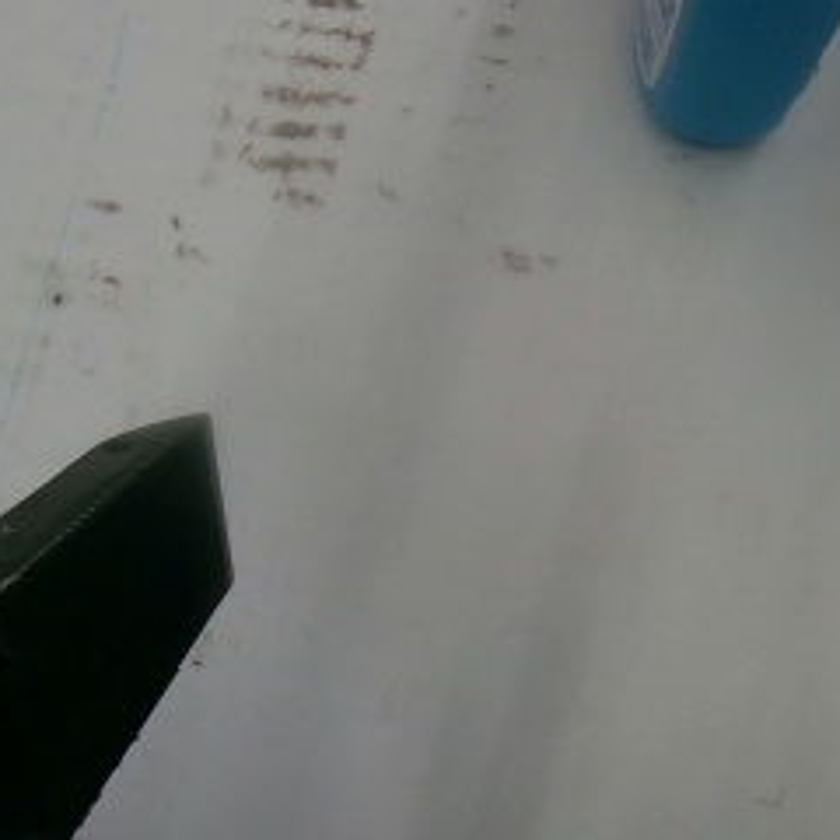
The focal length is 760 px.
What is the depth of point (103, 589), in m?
0.073
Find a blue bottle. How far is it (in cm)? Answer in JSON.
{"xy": [726, 50], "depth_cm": 18.7}
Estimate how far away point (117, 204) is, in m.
0.230
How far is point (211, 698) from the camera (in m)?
0.208
